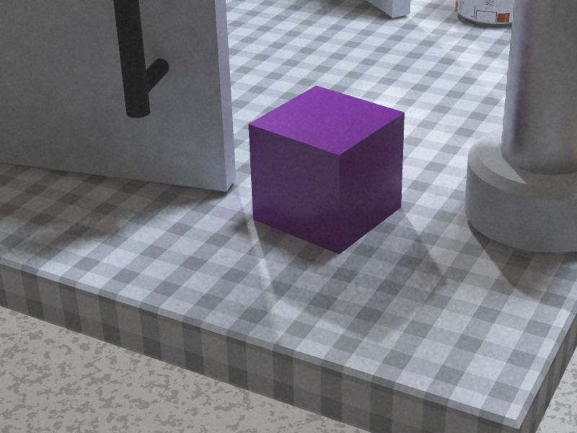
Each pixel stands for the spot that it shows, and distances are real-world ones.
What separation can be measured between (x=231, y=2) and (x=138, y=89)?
30.9cm

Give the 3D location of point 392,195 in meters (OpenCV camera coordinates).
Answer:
(0.050, -0.010, 0.507)

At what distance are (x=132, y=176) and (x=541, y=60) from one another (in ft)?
0.699

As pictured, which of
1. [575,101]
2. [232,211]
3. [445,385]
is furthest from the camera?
[232,211]

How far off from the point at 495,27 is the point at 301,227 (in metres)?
0.288

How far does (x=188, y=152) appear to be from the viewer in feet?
1.718

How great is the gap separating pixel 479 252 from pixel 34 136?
233 mm

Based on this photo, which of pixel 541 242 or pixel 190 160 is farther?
pixel 190 160

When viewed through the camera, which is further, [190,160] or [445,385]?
[190,160]

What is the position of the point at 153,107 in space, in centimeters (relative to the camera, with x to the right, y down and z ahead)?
(-6.5, -5.3, 51.6)

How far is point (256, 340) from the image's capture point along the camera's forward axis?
1.420 ft

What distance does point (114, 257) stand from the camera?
0.486 metres

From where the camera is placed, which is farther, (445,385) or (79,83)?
(79,83)

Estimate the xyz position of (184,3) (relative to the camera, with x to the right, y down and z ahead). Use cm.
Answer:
(-4.7, -9.6, 48.2)

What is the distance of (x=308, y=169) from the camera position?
473 millimetres

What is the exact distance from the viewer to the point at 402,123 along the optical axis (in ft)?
1.614

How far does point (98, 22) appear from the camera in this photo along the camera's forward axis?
19.69 inches

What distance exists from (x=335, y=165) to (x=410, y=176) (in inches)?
3.62

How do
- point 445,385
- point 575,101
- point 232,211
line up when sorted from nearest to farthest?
point 445,385, point 575,101, point 232,211

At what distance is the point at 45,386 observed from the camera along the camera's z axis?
138.3cm

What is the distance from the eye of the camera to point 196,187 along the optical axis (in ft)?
1.749

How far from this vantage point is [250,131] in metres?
0.486

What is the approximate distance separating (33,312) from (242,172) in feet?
0.425
